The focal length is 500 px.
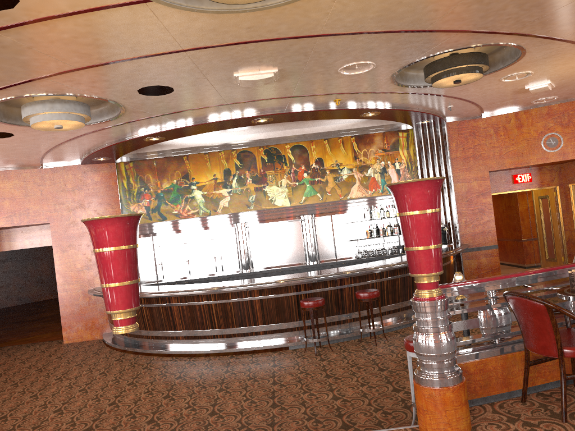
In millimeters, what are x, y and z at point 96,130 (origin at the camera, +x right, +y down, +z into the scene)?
(-2895, -1393, 7539)

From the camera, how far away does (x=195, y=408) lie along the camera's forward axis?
5.34 m

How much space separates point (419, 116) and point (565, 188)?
4026mm

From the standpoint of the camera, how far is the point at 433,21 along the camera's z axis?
4.76 m

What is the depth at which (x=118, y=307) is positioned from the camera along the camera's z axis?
315 cm

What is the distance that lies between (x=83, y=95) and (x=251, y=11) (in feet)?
8.79

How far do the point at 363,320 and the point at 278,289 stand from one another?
57.5 inches

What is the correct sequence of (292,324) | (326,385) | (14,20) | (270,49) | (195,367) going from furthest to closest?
(292,324)
(195,367)
(326,385)
(270,49)
(14,20)

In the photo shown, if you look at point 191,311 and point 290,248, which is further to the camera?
point 290,248

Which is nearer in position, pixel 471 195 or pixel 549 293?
pixel 549 293

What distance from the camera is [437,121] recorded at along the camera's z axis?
9937 millimetres

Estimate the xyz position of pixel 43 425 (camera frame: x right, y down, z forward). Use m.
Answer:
(-2.63, 2.19, 5.37)

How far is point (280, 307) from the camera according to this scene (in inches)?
295

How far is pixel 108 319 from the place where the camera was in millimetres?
10106

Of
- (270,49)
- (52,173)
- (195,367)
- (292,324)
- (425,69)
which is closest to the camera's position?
(270,49)

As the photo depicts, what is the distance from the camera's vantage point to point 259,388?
577cm

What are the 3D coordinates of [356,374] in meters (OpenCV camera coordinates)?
(0.81, 1.78, 5.84)

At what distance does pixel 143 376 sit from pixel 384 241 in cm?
584

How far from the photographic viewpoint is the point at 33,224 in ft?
32.9

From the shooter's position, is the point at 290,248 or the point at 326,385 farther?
the point at 290,248

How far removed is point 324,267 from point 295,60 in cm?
553

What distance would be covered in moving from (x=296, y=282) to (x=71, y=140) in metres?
4.28

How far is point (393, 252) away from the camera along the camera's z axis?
10.5 m
